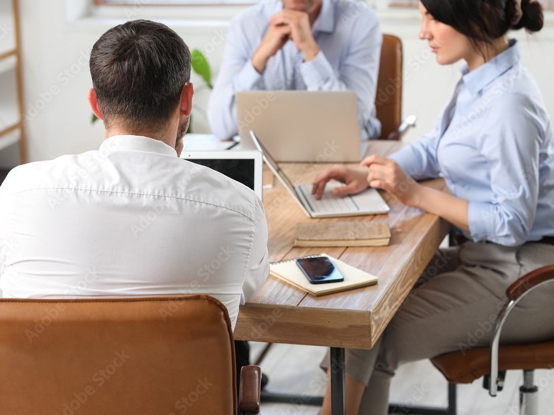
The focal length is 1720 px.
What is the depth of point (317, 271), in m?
3.275
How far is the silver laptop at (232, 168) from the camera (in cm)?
359.5
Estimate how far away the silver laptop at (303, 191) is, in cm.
378.8
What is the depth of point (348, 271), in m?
3.254
